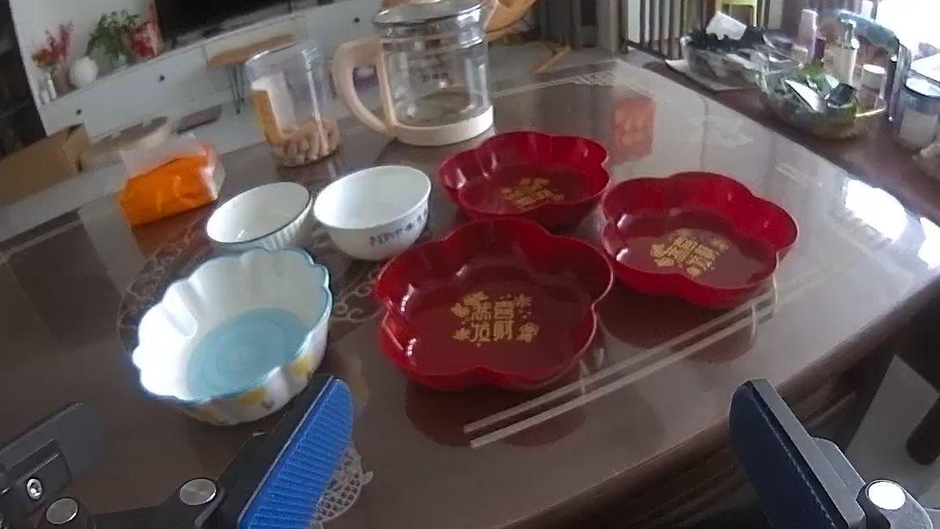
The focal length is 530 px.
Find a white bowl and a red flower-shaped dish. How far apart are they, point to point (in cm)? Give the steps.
White bowl: pixel (233, 337), depth ≈ 39.8 cm
Red flower-shaped dish: pixel (497, 302), depth ≈ 42.6 cm
Offset across the image ≈ 22.9 cm
Depth offset = 42.6 − 39.8 = 2.8 cm
Distance = √(offset across the image² + depth offset²) = √(22.9² + 2.8²) = 23.1 cm
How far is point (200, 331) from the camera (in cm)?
39.6
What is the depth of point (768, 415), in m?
0.09
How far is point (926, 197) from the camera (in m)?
0.64
